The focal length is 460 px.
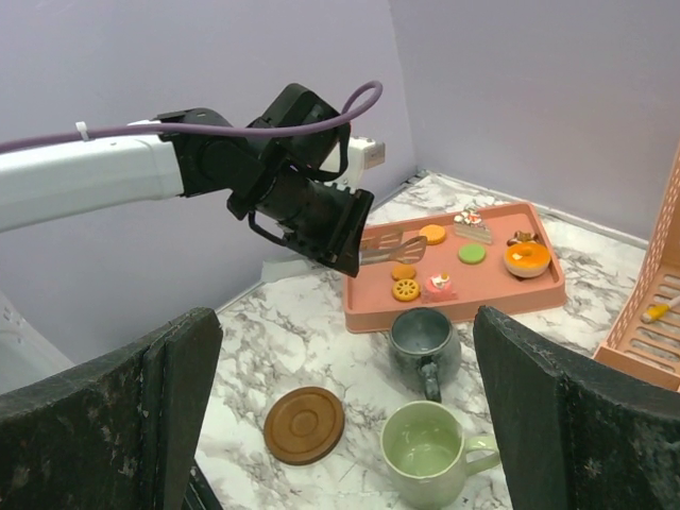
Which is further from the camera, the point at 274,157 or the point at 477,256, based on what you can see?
the point at 477,256

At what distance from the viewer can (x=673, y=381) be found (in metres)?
0.458

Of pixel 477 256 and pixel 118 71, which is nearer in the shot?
pixel 118 71

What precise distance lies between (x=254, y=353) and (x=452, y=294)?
32.4 centimetres

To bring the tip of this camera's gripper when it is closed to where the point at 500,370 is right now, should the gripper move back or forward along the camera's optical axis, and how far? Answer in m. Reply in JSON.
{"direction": "back", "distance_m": 0.030}

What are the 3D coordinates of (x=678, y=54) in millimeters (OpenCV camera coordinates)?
(424, -251, 555)

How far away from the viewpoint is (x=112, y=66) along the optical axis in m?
0.641

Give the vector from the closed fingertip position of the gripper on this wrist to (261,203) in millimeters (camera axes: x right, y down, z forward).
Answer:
(-76, -69, 299)

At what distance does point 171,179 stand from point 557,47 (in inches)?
23.48

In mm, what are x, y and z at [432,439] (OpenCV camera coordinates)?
(107, 211, 520)

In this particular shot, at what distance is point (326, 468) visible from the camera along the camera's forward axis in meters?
0.564

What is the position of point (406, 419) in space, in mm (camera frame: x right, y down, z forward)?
(74, 183, 509)

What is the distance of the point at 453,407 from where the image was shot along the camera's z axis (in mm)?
583

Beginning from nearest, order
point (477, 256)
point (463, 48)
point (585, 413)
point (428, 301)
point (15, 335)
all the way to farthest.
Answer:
point (585, 413)
point (15, 335)
point (428, 301)
point (477, 256)
point (463, 48)

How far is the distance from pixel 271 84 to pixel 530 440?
78.6 cm

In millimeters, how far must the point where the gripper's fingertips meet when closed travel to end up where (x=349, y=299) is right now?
599

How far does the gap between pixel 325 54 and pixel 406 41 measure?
0.177 meters

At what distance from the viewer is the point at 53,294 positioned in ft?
2.311

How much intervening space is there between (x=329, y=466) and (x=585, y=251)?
526 mm

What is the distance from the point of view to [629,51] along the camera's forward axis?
595 millimetres

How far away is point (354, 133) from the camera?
942mm

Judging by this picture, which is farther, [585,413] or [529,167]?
[529,167]

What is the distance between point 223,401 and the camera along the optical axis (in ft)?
2.239

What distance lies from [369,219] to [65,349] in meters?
0.582

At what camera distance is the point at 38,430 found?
0.225ft

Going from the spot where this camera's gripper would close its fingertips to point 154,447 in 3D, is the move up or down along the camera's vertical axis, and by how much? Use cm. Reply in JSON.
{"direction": "down", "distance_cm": 2.3}

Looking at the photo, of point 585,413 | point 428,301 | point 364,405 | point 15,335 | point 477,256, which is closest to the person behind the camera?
point 585,413
